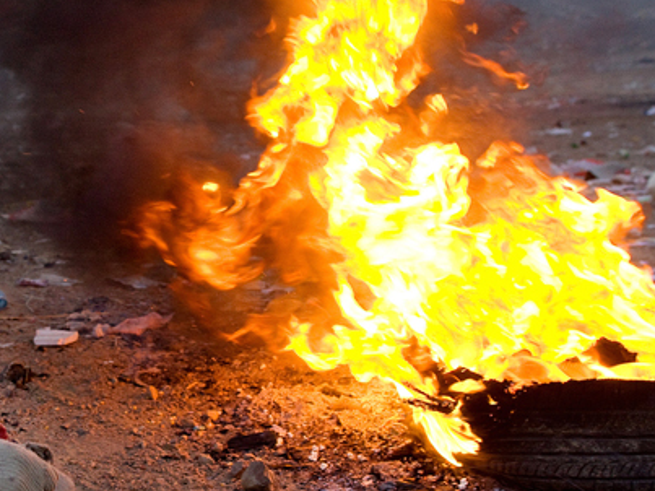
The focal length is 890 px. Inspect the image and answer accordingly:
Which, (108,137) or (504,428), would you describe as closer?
(504,428)

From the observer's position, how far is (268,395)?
156 inches

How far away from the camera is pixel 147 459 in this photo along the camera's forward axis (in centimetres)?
336

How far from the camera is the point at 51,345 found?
4460mm

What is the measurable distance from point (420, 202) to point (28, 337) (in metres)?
2.19

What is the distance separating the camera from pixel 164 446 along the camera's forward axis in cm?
348

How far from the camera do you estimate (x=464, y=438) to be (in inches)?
124

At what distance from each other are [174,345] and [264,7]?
13.1ft

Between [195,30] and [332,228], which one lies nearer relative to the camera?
[332,228]

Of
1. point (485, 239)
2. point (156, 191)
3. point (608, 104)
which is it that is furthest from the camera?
point (608, 104)

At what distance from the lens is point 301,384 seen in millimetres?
4114

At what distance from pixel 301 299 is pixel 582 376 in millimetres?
2459

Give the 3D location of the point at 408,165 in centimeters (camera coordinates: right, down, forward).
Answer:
(35, -36, 422)

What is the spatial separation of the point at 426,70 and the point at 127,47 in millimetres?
4035

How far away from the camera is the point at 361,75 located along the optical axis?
14.8ft

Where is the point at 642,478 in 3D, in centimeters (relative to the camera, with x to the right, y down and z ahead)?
(96, 73, 303)

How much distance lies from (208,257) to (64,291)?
1034 mm

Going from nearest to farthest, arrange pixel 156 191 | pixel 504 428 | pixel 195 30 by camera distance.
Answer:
1. pixel 504 428
2. pixel 156 191
3. pixel 195 30

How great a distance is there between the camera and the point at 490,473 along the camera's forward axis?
3148mm

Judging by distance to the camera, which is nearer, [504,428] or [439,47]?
[504,428]

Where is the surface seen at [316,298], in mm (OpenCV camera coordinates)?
(-84, 320, 5444)

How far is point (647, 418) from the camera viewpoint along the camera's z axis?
9.67 ft

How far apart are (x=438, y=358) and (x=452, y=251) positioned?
658 mm
